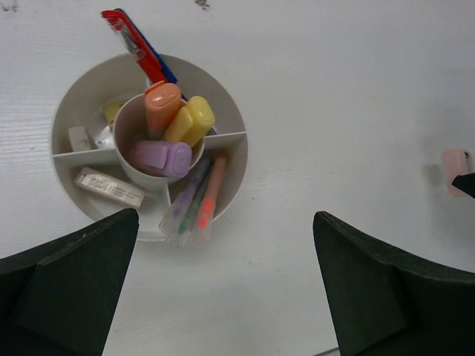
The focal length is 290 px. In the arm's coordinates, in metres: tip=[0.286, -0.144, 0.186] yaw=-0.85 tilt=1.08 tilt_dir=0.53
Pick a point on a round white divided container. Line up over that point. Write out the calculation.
Round white divided container: at (220, 111)
Where the gripper would land: (195, 220)
Offset right in the image ≈ 0.024 m
Offset up in the image ≈ 0.095 m
Image right, in the arm's axes = (cos(yaw), sin(yaw)) = (cos(-0.85), sin(-0.85)) = (0.660, -0.751)
Image up, in the arm's axes = (-sin(yaw), cos(yaw)) = (0.751, 0.660)
Move = offset right × image right + offset up × image up = 0.024 × (0.660, -0.751) + 0.095 × (0.751, 0.660) = (0.087, 0.045) m
New position = tip + move = (0.286, -0.144) + (0.087, 0.045) = (0.373, -0.099) m
Distance to move = √(0.087² + 0.045²) = 0.098 m
Lined up before the move (within 0.02 m)? 0.098 ≥ 0.02, so no
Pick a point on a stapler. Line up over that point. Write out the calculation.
Stapler: at (453, 172)
Where the gripper would land: (195, 220)
Offset right in the image ≈ 0.342 m
Offset up in the image ≈ 0.067 m
Image right, in the arm's axes = (cos(yaw), sin(yaw)) = (cos(-0.85), sin(-0.85)) = (0.660, -0.751)
Image up, in the arm's axes = (-sin(yaw), cos(yaw)) = (0.751, 0.660)
Move = offset right × image right + offset up × image up = 0.342 × (0.660, -0.751) + 0.067 × (0.751, 0.660) = (0.276, -0.213) m
New position = tip + move = (0.286, -0.144) + (0.276, -0.213) = (0.562, -0.357) m
Distance to move = √(0.276² + (-0.213)²) = 0.349 m
Lined up before the move (within 0.02 m)? 0.349 ≥ 0.02, so no
